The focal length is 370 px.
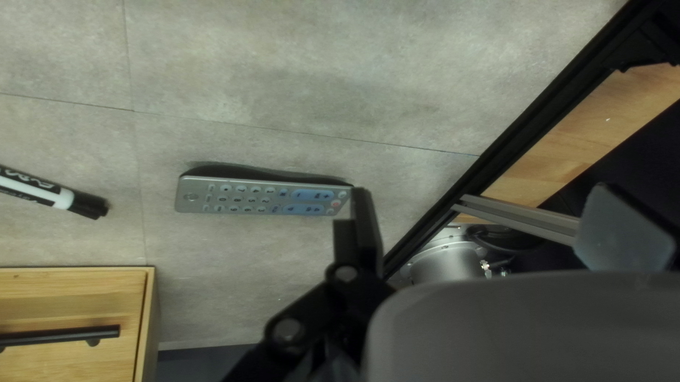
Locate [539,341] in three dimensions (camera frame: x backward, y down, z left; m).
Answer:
(-0.071, 0.027, -0.038)

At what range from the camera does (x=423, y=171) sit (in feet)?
1.229

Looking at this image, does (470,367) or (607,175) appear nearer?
(470,367)

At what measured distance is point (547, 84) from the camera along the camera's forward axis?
30.2cm

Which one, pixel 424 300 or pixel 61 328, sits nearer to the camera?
pixel 424 300

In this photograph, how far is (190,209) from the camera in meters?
0.316

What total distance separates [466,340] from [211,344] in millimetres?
772

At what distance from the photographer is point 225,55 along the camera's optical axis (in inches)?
9.32

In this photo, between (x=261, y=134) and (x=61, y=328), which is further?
(x=61, y=328)

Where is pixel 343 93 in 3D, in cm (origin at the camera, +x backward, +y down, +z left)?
(-27.7, -7.6, -0.4)

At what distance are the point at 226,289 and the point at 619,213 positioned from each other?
493 millimetres

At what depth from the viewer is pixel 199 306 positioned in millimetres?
575

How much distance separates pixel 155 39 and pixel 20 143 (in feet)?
0.451

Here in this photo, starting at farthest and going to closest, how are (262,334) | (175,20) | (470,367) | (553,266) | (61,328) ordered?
(262,334), (553,266), (61,328), (175,20), (470,367)

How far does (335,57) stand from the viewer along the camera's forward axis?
0.251 metres

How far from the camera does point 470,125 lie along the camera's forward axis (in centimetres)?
32.9

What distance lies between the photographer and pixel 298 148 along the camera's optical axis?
0.318 meters

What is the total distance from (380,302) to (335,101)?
0.704ft

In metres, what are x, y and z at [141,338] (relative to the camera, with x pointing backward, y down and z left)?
(-0.386, 0.143, 0.198)

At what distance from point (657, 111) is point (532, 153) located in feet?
0.374

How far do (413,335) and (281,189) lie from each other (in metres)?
0.259

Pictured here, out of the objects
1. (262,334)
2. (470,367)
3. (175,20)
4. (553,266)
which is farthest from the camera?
(262,334)

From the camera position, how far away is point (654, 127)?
1.205 ft
